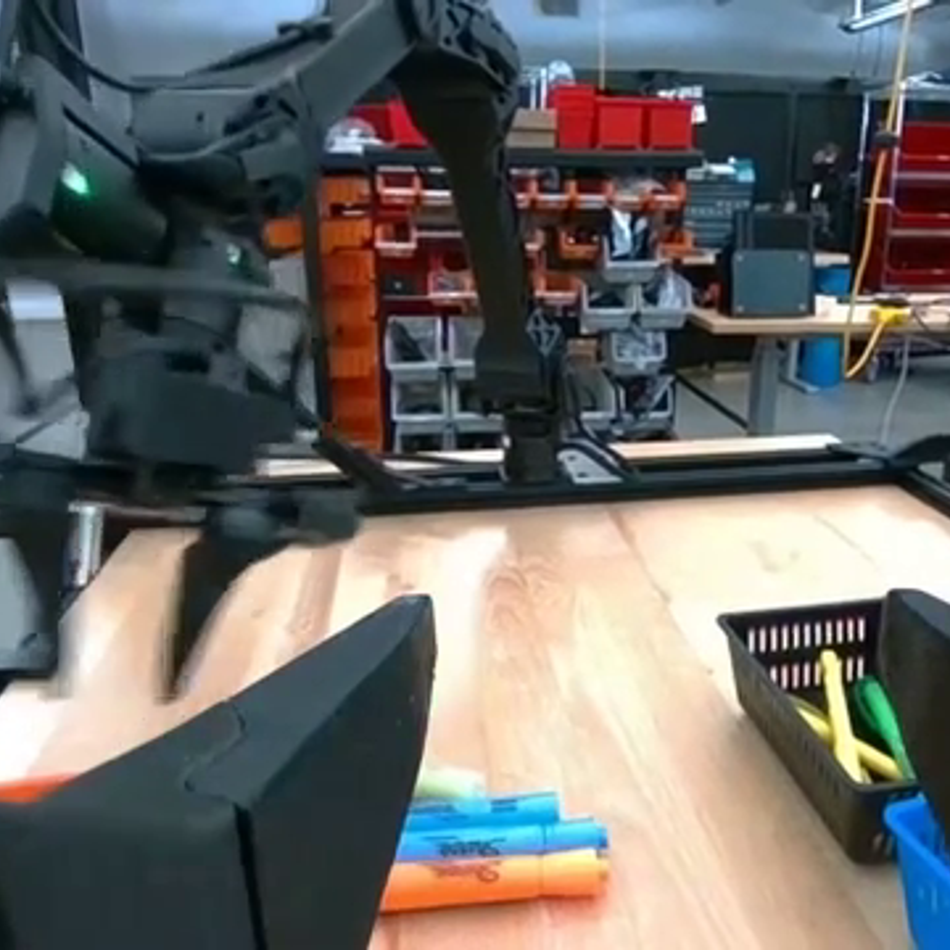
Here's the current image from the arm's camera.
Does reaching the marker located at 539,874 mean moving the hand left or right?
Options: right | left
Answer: left
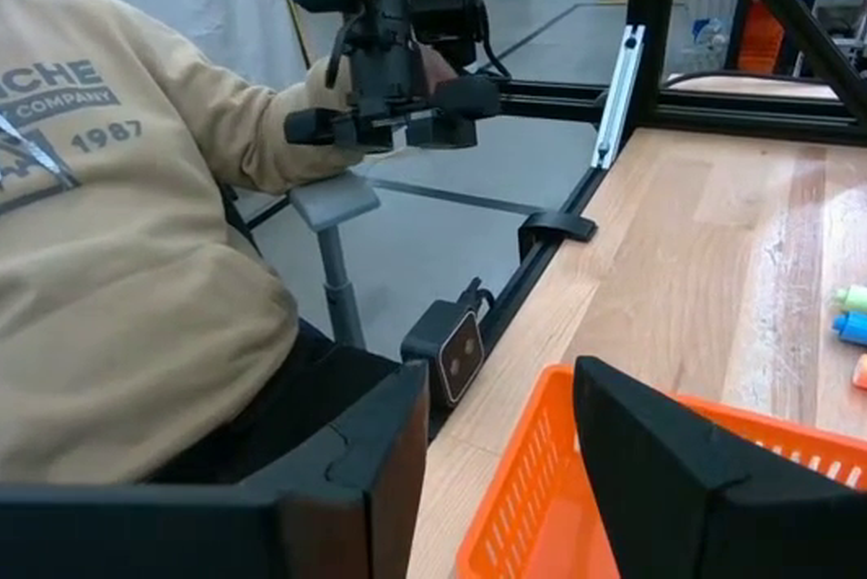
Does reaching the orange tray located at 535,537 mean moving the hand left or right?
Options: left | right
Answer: right
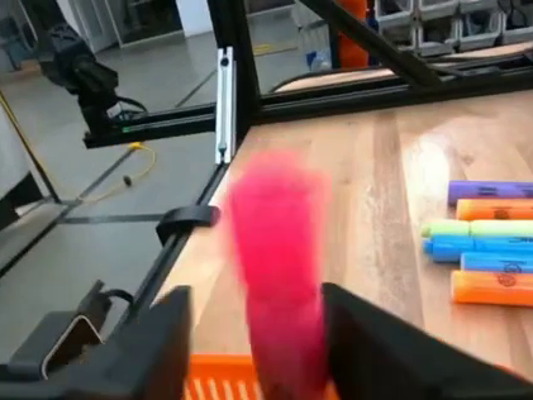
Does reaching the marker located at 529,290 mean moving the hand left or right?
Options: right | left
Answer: right
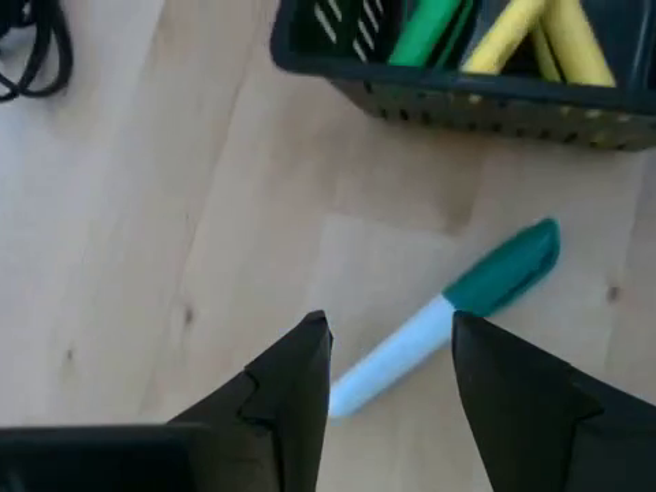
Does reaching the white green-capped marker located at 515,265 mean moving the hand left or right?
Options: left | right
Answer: right
